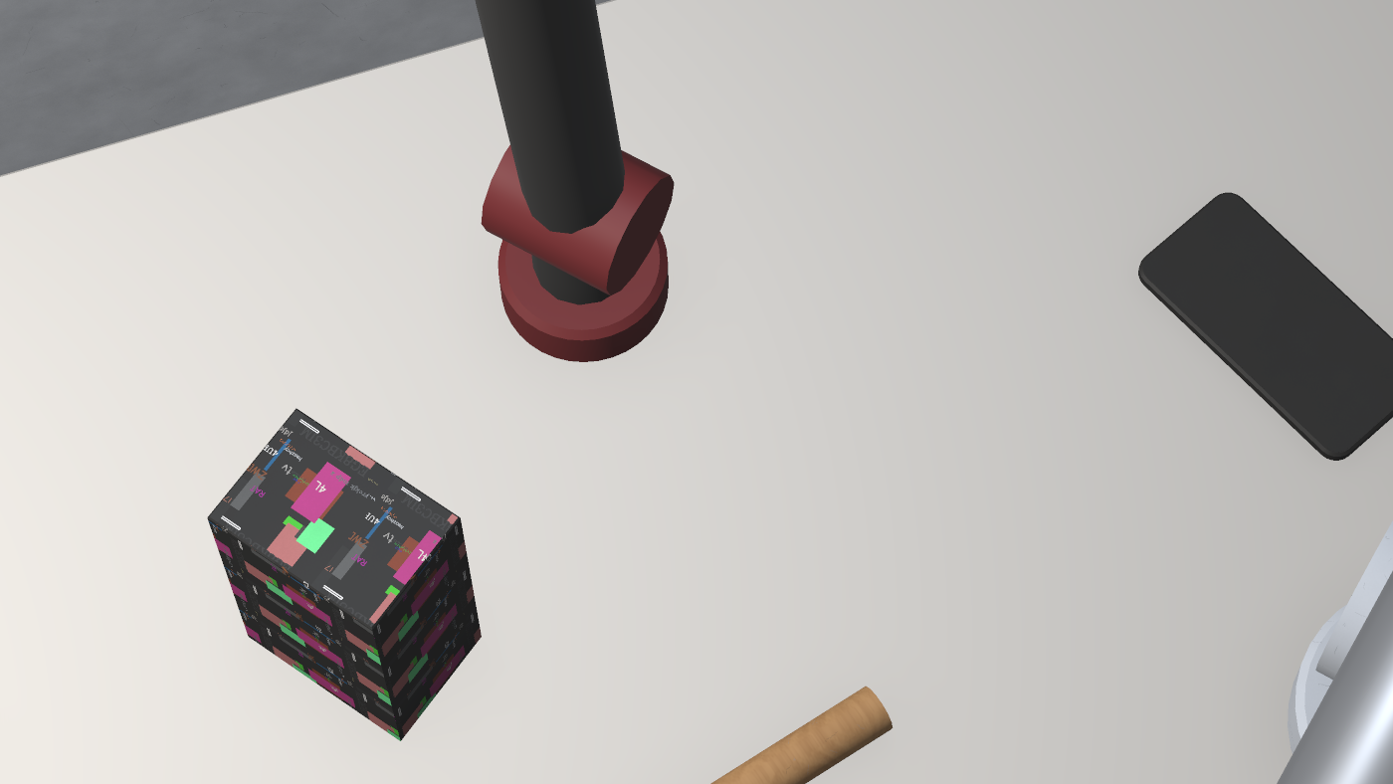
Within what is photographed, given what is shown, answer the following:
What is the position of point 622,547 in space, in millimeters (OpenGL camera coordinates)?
(-37, -78, -1889)

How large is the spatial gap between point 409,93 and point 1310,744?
2.368 ft

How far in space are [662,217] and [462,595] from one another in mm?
219

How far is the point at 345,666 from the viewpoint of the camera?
1.791 m

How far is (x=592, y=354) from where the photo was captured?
1918 mm

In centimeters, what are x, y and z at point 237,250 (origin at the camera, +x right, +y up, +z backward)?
(-23.9, 7.4, -195.7)

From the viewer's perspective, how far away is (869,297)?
194.3cm

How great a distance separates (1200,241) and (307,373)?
1.527 ft

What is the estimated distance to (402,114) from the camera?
198.8 centimetres

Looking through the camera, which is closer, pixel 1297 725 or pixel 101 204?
pixel 1297 725

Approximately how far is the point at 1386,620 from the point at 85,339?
759 mm

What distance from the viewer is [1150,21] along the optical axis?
79.00 inches

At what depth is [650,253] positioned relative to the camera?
1.916 metres

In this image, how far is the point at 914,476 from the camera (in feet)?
6.245

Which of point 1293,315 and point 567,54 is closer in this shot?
point 567,54

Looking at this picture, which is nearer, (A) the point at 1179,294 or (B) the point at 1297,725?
(B) the point at 1297,725

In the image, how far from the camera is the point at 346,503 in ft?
5.658
